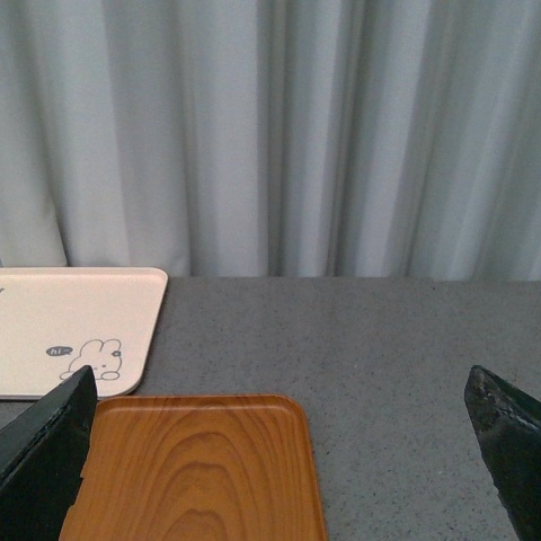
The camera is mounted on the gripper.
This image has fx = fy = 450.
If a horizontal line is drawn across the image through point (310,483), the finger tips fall above it.
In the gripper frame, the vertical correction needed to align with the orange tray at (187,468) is 0.283 m down.
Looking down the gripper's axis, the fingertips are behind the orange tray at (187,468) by 0.187 m.
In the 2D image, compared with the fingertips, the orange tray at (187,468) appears lower.
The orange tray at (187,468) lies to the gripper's left.
